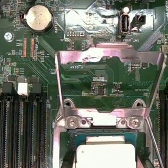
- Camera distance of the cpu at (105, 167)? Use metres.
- approximately 0.150 metres
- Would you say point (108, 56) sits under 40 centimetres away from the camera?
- yes
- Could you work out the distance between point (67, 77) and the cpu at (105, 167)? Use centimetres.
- approximately 7.1 centimetres
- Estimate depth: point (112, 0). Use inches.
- approximately 6.5 inches
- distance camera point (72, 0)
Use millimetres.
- approximately 164 millimetres
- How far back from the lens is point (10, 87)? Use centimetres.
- approximately 14.6 centimetres
